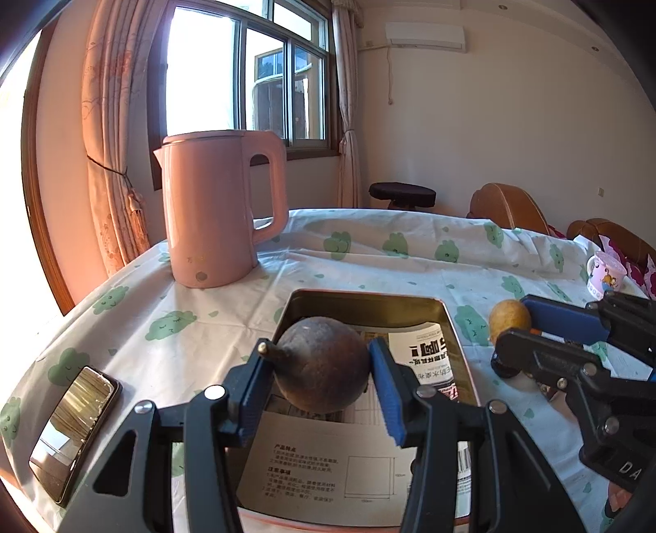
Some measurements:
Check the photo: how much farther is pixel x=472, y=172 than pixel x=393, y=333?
Depth difference is 171 centimetres.

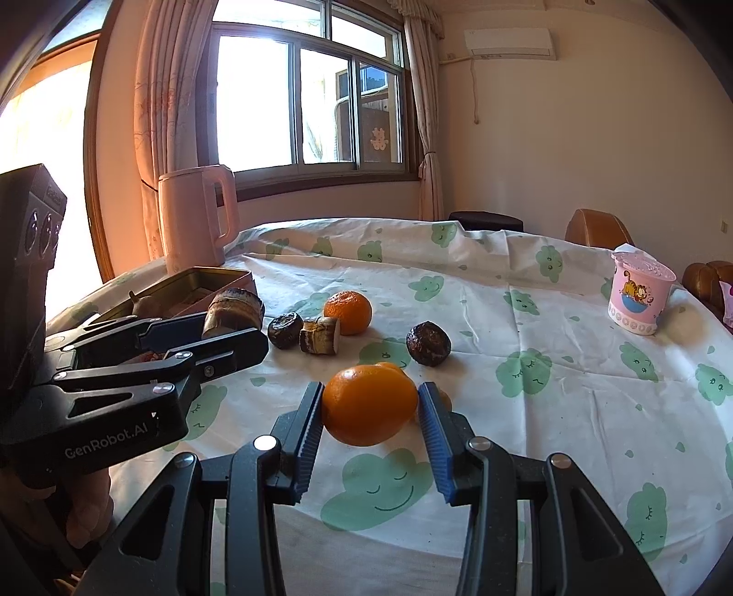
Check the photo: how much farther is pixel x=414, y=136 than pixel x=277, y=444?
Depth difference is 195 centimetres.

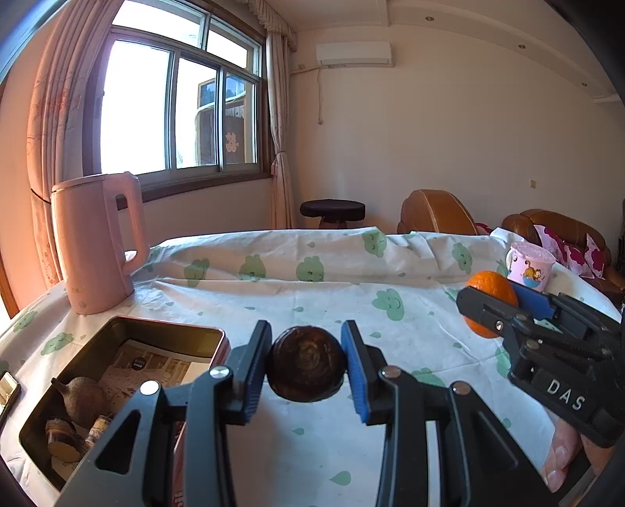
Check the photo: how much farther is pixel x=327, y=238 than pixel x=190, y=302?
Depth difference is 9 centimetres.

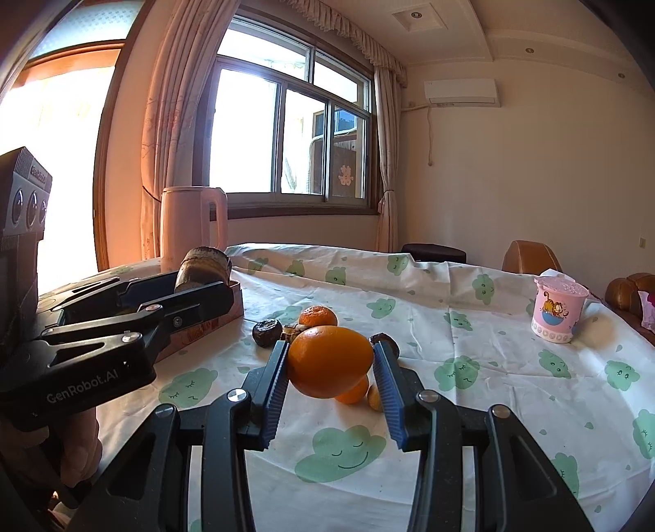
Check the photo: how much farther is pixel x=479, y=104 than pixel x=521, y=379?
Depth difference is 151 centimetres.

